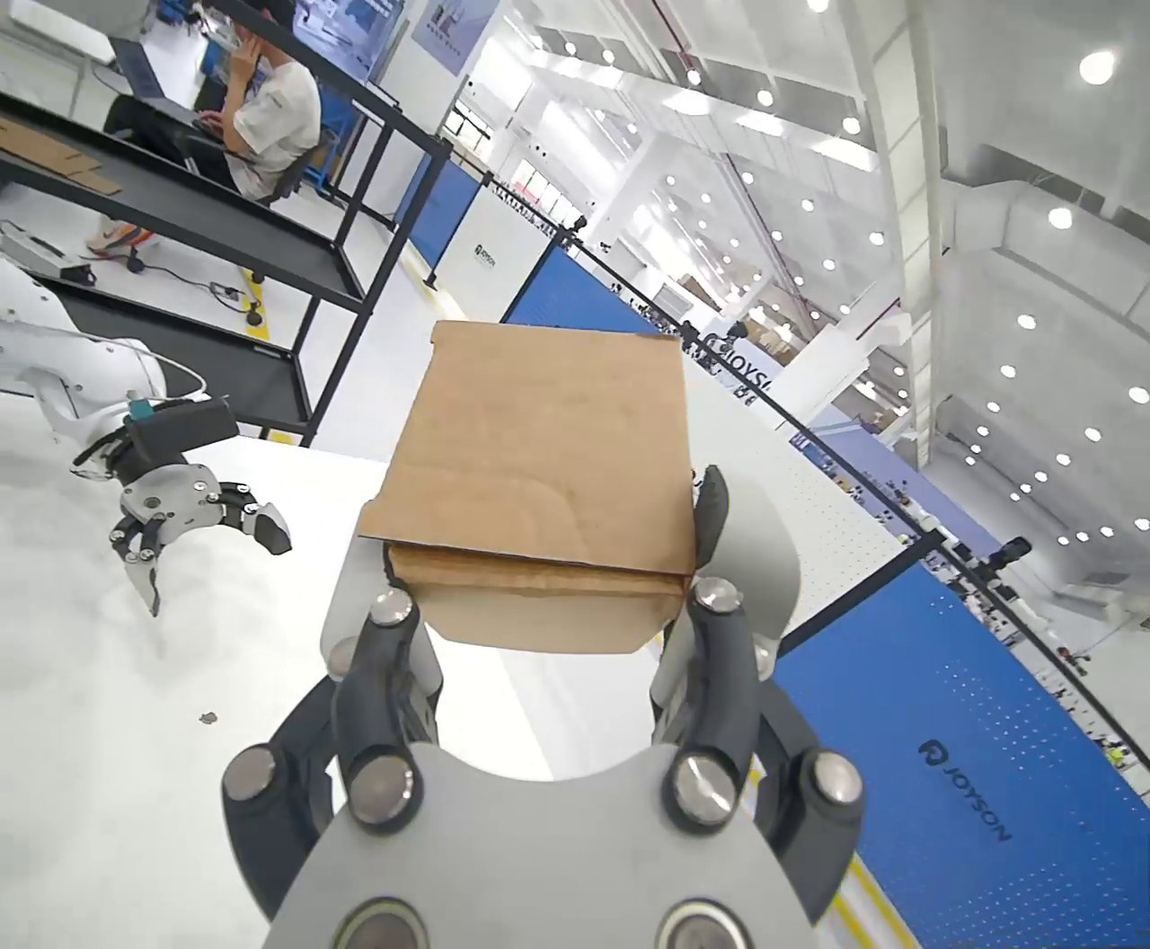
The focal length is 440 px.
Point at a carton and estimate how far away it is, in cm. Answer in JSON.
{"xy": [539, 447], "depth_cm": 10.9}
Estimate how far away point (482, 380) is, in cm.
12.2
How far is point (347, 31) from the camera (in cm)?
257.6
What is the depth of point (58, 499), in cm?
43.2
